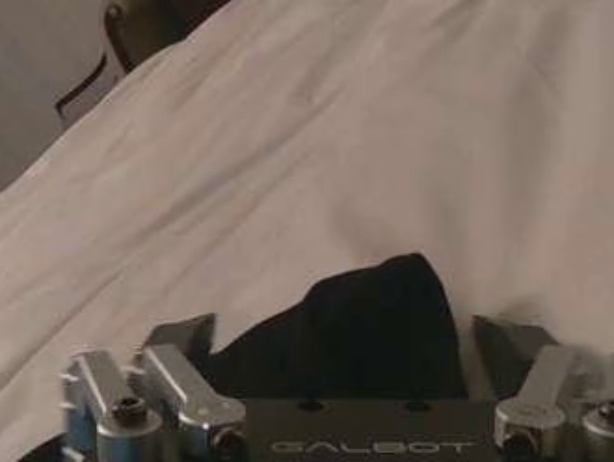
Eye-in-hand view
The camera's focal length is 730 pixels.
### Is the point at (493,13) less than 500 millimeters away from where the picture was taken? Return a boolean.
true

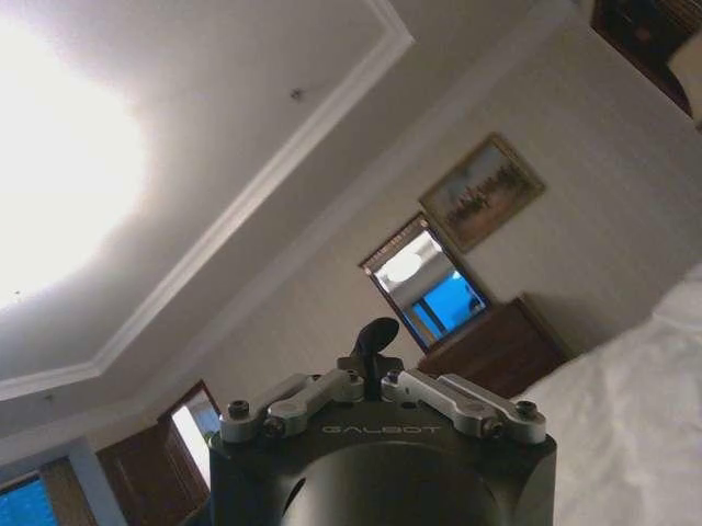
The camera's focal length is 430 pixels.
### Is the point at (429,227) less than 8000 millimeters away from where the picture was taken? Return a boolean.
true

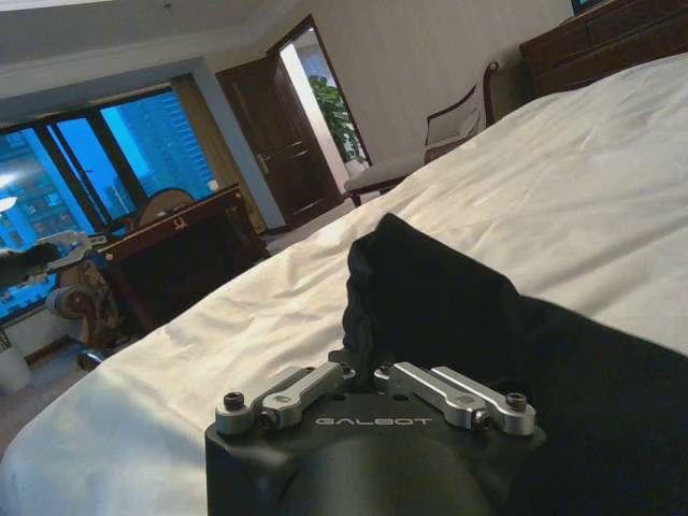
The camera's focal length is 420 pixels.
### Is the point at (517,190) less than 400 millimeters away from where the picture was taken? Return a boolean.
false

